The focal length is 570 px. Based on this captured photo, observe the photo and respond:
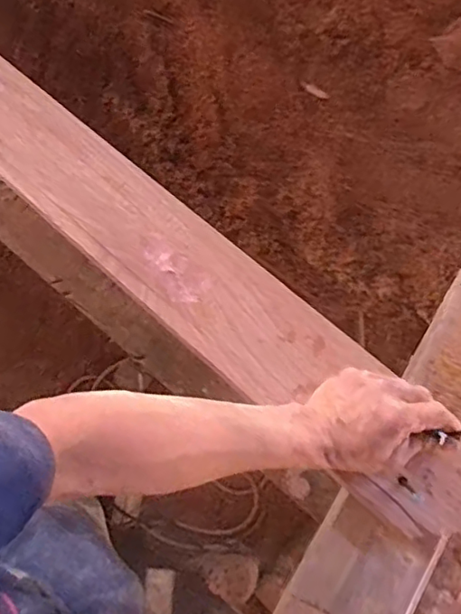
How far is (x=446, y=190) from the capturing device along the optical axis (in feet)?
3.403

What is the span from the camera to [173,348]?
642mm

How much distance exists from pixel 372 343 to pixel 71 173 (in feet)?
2.276

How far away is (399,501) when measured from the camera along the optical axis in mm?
548

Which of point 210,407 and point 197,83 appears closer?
point 210,407

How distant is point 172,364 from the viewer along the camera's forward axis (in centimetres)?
64.0

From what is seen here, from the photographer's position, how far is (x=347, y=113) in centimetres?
103.2

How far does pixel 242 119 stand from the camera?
3.233 ft

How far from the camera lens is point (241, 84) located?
3.291 feet

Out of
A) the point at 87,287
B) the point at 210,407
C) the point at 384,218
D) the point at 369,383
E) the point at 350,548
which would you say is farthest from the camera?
the point at 384,218

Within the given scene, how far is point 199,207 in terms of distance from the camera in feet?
3.278

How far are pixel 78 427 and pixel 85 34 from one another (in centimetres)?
87.2

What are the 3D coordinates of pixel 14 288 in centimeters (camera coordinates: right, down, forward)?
(-54.8, -4.9, 140.0)

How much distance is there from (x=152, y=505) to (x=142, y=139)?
2.578 feet

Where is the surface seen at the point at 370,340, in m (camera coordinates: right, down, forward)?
(0.252, 0.056, 1.101)

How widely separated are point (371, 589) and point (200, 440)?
263 mm

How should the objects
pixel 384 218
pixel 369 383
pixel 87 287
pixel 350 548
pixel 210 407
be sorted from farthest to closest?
pixel 384 218
pixel 87 287
pixel 350 548
pixel 369 383
pixel 210 407

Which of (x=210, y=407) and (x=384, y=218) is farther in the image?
(x=384, y=218)

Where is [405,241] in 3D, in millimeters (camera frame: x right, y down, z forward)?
(282, -112, 961)

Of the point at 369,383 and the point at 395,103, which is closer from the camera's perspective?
the point at 369,383

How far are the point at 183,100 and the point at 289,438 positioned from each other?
0.686 m

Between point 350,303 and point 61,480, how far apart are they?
2.500 ft

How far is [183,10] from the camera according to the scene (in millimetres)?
984
